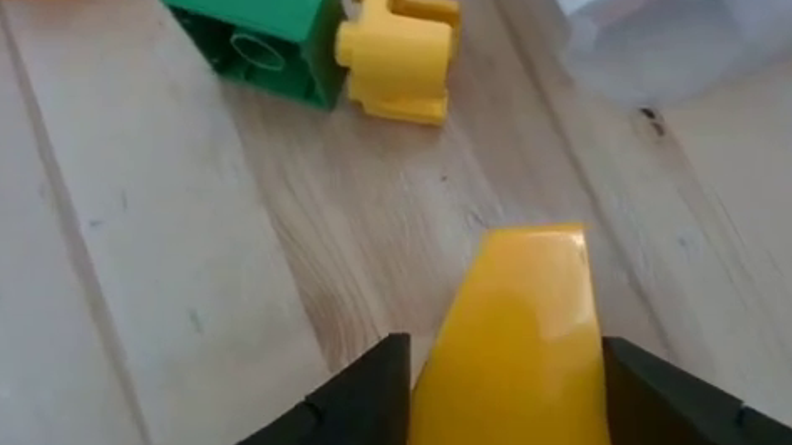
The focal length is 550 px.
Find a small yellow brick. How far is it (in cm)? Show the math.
Pixel: (397, 37)
Edges: (336, 31), (458, 45)
Apparent size = sqrt((458 - 336)^2 + (45 - 31)^2) = 123 px
Physical size ≈ 2.5 cm
Depth = focal length * physical size / apparent size = 550 * 2.5 / 123 = 11.2 cm
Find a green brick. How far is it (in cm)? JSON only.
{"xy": [255, 19], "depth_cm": 11.1}
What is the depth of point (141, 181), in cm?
13.5
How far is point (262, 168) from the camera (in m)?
0.137
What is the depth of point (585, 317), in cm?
10.3
